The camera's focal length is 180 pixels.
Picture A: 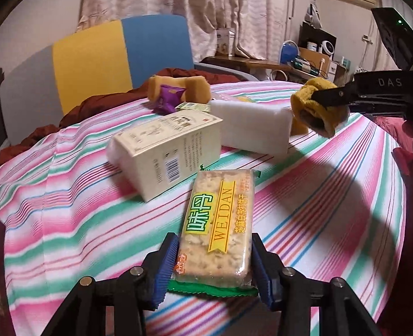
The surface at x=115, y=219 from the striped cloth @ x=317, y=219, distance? ~7.1 in.
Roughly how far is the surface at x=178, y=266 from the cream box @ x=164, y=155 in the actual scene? ~3.3 in.
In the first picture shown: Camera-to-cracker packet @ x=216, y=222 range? ~4.4 in.
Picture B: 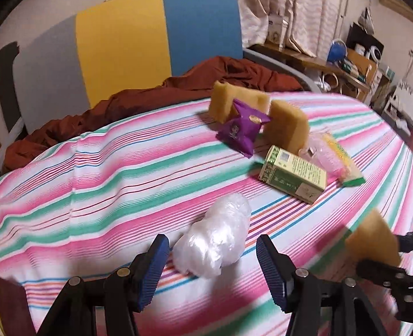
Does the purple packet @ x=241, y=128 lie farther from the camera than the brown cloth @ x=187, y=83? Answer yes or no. No.
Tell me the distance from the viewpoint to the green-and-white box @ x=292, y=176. ~6.3 in.
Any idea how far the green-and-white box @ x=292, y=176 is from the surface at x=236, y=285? ~4.5 in.
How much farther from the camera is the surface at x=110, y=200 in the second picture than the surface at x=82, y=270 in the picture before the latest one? 2.6 in.
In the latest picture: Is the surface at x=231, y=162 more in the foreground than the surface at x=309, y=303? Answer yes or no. No.
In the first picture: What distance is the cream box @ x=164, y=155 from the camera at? ~5.5 in.
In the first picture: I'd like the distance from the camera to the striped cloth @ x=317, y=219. ~5.3 in.
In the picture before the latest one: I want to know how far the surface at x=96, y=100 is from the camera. ~13.6 in.
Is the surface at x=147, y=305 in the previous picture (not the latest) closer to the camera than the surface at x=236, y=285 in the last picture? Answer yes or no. Yes.
